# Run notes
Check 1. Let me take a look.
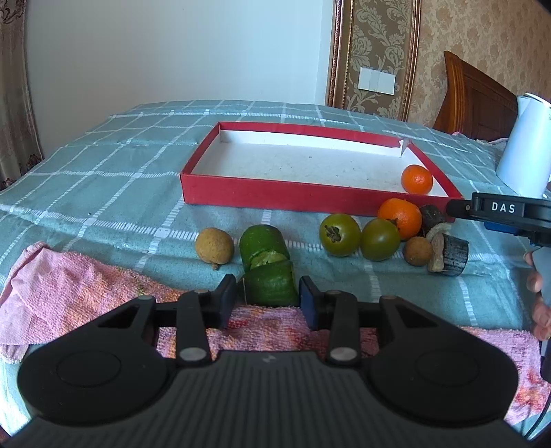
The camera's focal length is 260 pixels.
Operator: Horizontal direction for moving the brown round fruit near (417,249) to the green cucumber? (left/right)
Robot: left
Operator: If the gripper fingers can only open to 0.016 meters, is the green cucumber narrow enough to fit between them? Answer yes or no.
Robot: no
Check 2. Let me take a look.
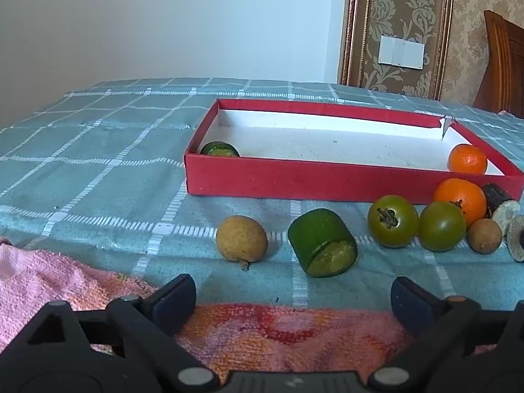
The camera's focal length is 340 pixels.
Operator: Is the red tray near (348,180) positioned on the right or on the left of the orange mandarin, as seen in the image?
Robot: left
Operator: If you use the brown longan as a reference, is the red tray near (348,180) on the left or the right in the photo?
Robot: right
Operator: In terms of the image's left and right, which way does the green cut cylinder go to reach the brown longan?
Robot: left
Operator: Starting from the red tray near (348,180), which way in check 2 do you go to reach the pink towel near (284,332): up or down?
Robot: down
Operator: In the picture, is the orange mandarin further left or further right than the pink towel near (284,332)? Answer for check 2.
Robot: right
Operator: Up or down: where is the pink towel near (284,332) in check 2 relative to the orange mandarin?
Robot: down
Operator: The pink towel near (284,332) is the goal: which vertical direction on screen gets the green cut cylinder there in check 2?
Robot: down
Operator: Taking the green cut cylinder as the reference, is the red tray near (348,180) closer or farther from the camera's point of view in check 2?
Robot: farther
